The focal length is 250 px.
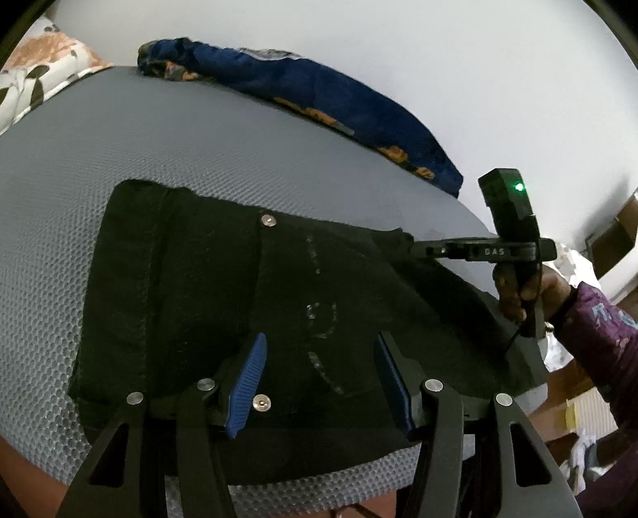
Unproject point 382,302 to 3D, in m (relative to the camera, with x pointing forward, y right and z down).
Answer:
(0.204, 0.053, 0.036)

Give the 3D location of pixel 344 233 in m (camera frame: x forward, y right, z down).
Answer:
(0.221, 0.023, -0.022)

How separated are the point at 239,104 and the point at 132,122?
0.194 metres

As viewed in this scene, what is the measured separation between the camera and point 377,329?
0.187 metres

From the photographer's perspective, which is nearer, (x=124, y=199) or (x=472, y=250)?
(x=124, y=199)

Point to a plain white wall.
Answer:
(440,55)

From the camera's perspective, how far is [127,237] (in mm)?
108

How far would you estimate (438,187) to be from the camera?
0.587 meters

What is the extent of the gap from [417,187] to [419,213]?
12.1 cm

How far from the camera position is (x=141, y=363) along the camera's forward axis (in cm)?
8.6

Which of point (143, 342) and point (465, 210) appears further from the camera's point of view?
point (465, 210)

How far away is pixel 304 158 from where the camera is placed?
329mm

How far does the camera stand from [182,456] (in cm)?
4.1

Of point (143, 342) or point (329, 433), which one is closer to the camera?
point (143, 342)

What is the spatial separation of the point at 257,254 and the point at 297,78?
391 millimetres

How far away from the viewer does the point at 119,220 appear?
0.107 metres

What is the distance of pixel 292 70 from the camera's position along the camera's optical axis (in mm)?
359

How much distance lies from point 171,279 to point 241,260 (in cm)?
4.3
